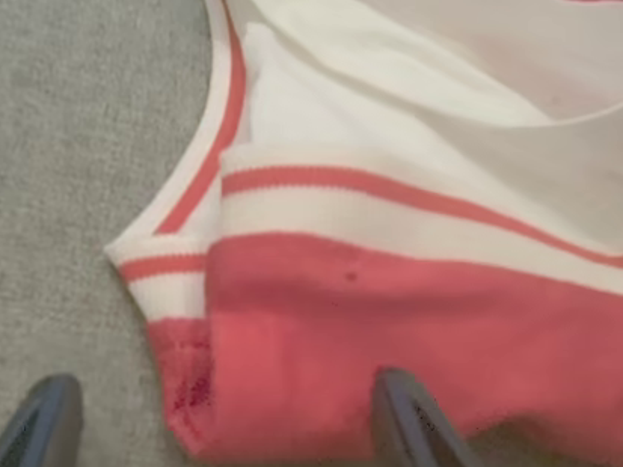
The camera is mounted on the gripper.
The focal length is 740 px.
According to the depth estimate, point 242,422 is 102 mm from the camera.
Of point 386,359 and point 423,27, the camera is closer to point 386,359.
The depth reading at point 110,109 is 148 mm.
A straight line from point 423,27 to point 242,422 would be 124 mm long.
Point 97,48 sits 159 mm from the camera.
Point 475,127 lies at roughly 158 mm from the camera.
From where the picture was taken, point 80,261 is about 121 mm away.
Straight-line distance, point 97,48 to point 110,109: 19 mm.
